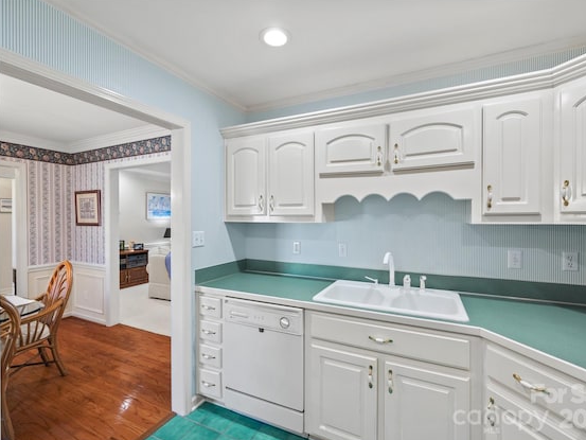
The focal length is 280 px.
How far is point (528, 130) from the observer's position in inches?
58.8

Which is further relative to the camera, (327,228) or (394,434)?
(327,228)

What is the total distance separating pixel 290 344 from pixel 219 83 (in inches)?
79.5

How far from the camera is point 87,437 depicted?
6.25ft

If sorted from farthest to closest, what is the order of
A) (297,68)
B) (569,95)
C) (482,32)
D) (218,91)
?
(218,91) > (297,68) > (482,32) > (569,95)

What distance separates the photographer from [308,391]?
5.82 feet

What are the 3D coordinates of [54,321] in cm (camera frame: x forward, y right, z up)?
(264, -218, -93)

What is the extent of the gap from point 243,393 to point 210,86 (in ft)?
7.72

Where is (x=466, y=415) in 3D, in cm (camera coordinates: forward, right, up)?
(138, 88, -98)

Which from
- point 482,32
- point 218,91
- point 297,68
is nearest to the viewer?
point 482,32

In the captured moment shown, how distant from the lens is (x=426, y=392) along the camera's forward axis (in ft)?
4.76

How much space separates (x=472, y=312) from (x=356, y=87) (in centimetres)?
180

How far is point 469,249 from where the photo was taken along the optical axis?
6.26 ft

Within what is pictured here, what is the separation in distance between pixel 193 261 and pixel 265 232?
746mm

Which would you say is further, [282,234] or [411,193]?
[282,234]

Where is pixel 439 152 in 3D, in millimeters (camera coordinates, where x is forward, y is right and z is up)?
(1709, 908, 421)

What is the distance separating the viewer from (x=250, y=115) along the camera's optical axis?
2.75 m

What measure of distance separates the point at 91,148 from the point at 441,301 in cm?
460

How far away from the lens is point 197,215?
221 centimetres

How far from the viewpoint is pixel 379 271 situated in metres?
2.18

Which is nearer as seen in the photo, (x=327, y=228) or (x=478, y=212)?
(x=478, y=212)

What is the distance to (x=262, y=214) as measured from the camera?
7.63 feet

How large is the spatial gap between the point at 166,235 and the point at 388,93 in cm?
729
